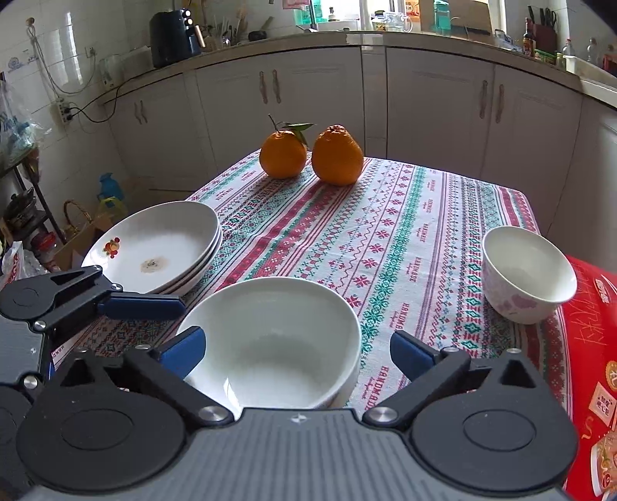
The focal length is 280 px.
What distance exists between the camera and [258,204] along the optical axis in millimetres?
417

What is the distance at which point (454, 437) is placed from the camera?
0.044m

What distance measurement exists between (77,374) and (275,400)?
111 mm

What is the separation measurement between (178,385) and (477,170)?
1141 mm

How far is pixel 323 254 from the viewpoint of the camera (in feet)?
1.047

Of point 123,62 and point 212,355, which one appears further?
point 123,62

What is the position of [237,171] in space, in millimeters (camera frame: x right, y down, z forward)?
(-114, -173, 508)

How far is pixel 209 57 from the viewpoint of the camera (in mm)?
948

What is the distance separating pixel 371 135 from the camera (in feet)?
3.227

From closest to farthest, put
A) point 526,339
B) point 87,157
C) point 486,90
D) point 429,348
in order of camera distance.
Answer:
point 429,348
point 526,339
point 486,90
point 87,157

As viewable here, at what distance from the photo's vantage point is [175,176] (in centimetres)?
152.6

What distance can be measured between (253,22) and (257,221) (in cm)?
153.1

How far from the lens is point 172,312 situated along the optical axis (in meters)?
0.170

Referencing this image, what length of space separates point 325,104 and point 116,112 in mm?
1330

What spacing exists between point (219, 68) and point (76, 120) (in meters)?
1.026

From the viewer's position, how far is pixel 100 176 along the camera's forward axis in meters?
1.440

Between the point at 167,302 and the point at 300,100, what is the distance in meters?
1.057

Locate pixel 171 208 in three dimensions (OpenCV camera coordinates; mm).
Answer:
(-171, -75, 357)

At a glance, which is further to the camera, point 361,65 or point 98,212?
point 98,212

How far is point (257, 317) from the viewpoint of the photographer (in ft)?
0.584

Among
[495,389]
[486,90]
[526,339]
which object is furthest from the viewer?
[486,90]

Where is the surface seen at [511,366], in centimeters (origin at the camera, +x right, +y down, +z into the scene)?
(7.1, 3.4, 7.1)

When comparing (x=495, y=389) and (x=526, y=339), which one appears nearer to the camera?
(x=495, y=389)
